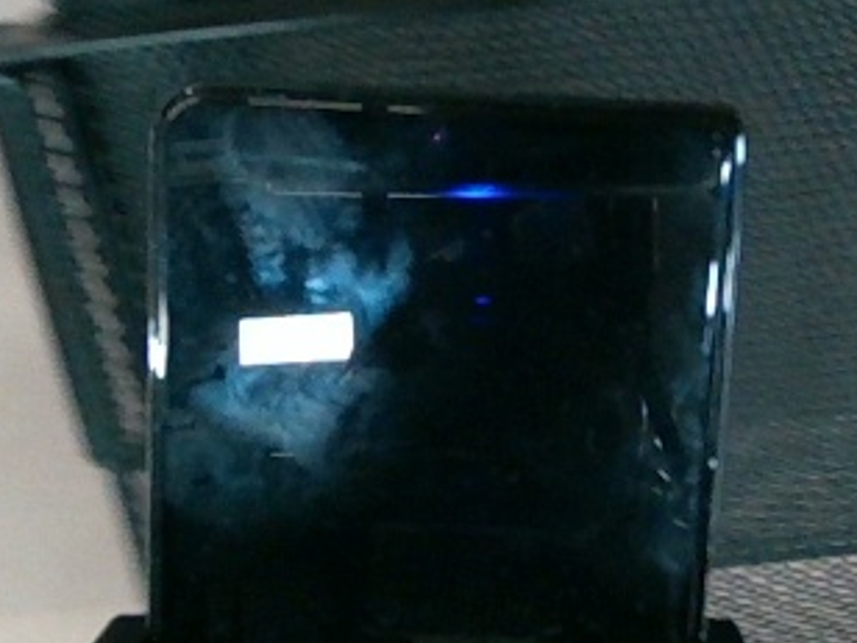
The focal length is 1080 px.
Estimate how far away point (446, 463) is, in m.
0.129
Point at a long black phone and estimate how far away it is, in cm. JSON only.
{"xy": [438, 430], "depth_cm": 12.9}
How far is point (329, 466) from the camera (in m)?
0.129
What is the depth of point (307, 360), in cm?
12.7
